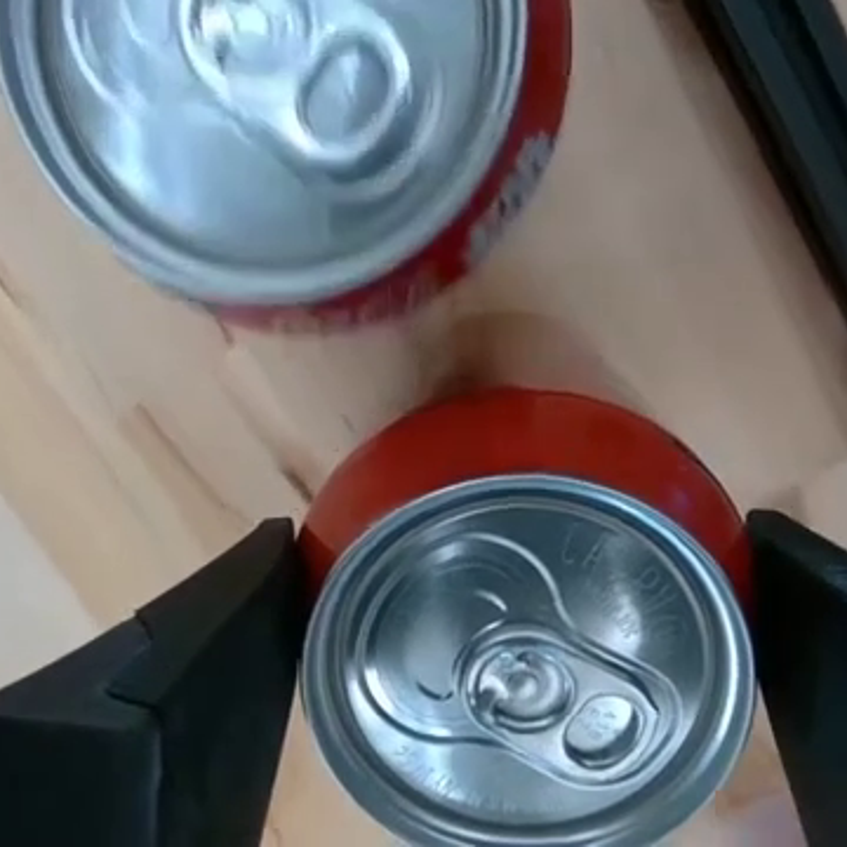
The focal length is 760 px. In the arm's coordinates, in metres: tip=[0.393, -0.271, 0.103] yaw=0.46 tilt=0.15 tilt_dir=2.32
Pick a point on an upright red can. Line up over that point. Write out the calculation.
Upright red can: pixel (521, 634)
Spot straight below the gripper: (498, 561)
Gap right in the image ≈ 0.001 m
Gap up in the image ≈ 0.002 m
Image right, in the arm's axes = (cos(yaw), sin(yaw)) = (cos(0.46), sin(0.46)) = (0.896, 0.444)
Image up, in the arm's axes = (-sin(yaw), cos(yaw)) = (-0.444, 0.896)
Move = gap right · image right + gap up · image up = 0.001 · (0.896, 0.444) + 0.002 · (-0.444, 0.896) = (0.000, 0.002) m
New position = tip + move = (0.393, -0.271) + (0.000, 0.002) = (0.393, -0.269) m
Distance to move = √(0.000² + 0.002²) = 0.002 m
Lined up before moving (within 0.02 m)? 0.002 < 0.02, so yes
